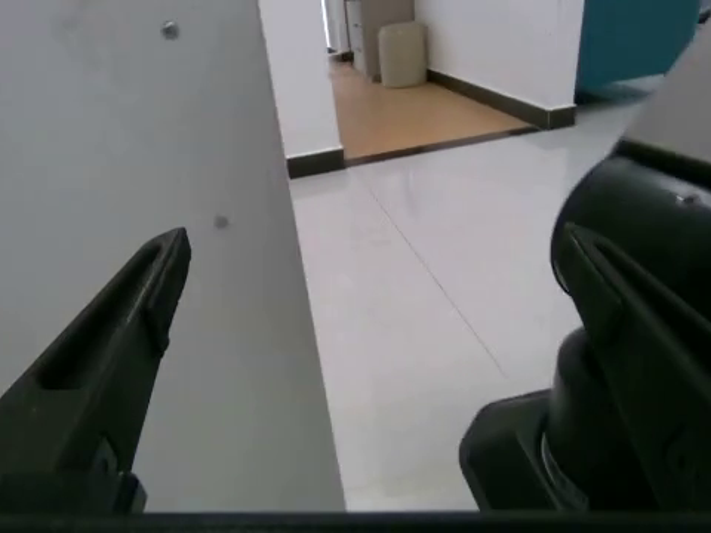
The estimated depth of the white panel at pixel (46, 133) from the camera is 307 millimeters.
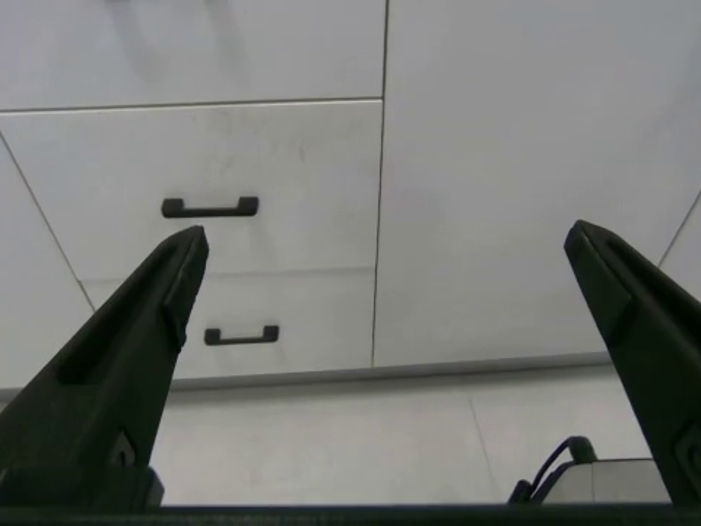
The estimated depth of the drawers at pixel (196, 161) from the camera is 497 millimeters.
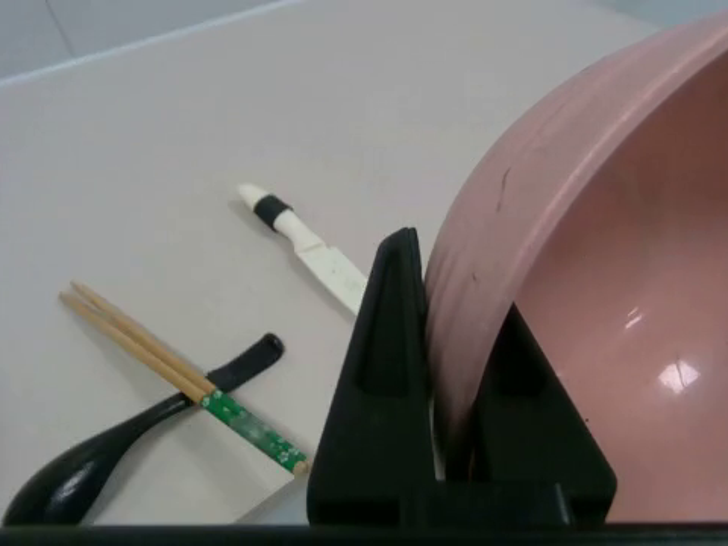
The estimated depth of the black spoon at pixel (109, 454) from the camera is 264 millimeters.
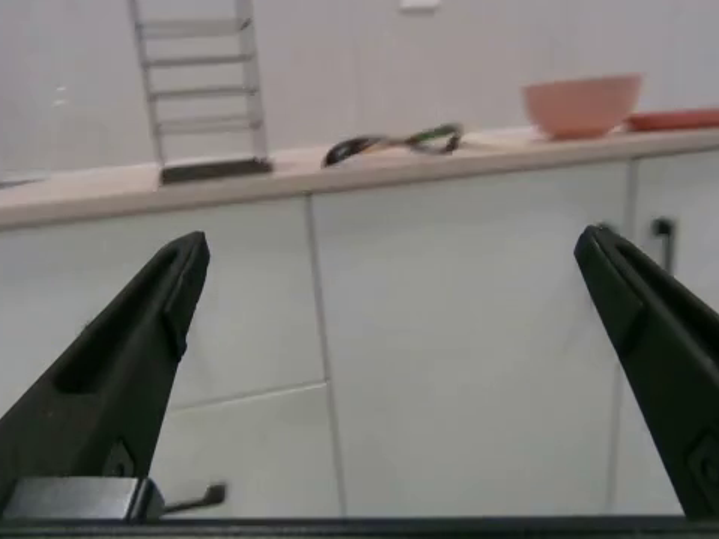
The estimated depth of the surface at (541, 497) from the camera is 690 millimeters.
